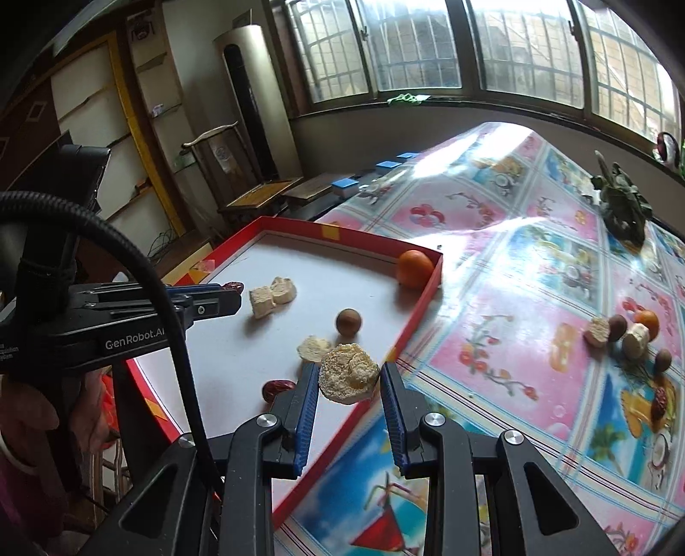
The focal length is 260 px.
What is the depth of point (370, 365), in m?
0.119
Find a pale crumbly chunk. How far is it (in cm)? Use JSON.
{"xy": [349, 379], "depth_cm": 11.6}
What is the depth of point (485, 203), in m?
0.317
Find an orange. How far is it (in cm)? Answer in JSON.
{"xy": [414, 267], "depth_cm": 22.6}
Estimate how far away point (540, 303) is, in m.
0.201
